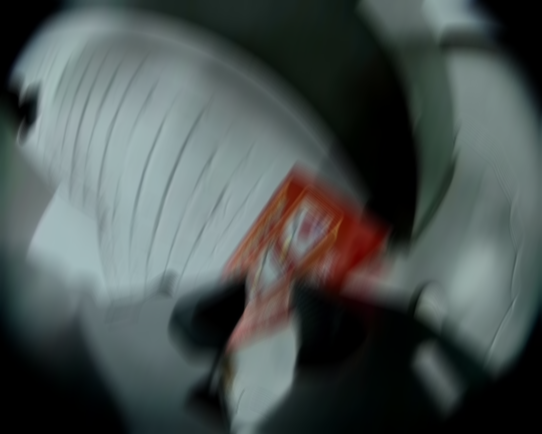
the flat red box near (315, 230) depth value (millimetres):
156
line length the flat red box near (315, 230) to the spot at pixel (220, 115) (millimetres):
271
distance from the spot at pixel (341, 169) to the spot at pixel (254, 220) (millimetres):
289
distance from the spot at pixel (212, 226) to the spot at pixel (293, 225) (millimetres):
242
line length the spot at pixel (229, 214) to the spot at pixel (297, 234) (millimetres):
215
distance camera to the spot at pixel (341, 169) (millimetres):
325
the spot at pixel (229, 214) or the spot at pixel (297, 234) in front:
spot at pixel (297, 234)
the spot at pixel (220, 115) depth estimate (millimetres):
206
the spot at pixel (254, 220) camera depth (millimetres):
361
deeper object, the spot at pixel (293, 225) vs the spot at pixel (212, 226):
spot at pixel (212, 226)
